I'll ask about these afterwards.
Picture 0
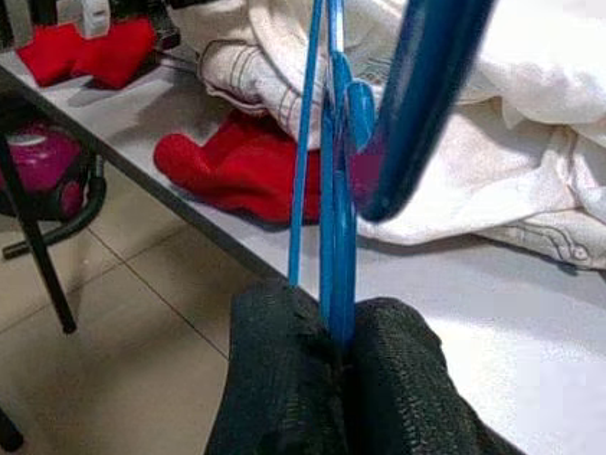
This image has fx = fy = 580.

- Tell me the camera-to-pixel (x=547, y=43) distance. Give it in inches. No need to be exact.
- Roughly 12 inches.
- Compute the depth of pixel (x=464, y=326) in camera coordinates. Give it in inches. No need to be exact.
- Roughly 11 inches.
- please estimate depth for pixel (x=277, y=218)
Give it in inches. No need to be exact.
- Roughly 12 inches.
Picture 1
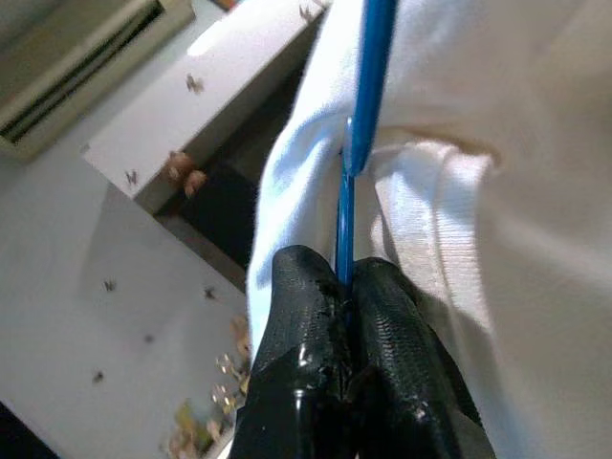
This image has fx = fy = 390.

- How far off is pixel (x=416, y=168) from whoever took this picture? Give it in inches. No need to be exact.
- Roughly 4 inches.
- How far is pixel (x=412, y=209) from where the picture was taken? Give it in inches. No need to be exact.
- Roughly 4 inches.
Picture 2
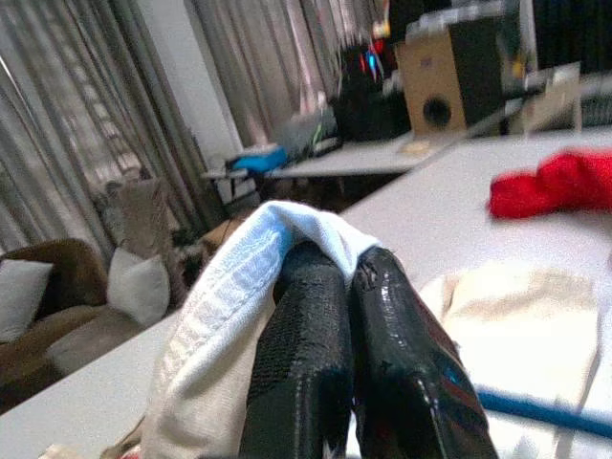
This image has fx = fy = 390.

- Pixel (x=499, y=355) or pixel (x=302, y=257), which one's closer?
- Pixel (x=302, y=257).
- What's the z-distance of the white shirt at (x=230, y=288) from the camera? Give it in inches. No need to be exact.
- Roughly 3 inches.
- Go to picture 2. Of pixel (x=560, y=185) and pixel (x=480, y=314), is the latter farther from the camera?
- No.
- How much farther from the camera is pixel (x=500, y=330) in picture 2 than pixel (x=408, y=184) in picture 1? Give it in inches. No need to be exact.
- 12 inches.
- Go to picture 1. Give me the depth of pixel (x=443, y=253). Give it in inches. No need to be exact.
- Roughly 3 inches.
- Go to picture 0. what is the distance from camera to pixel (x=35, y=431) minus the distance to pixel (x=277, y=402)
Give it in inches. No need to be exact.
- Roughly 38 inches.
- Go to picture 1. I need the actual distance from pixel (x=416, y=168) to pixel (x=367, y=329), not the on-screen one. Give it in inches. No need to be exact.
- Roughly 2 inches.
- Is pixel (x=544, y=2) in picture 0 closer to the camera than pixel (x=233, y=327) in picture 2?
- No.
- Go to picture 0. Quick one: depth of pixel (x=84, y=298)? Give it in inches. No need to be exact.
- Roughly 50 inches.
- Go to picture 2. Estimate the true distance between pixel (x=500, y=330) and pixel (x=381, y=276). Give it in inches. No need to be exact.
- Roughly 16 inches.
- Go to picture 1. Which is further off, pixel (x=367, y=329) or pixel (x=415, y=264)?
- Pixel (x=415, y=264).
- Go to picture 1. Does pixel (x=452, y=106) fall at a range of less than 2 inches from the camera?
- No.
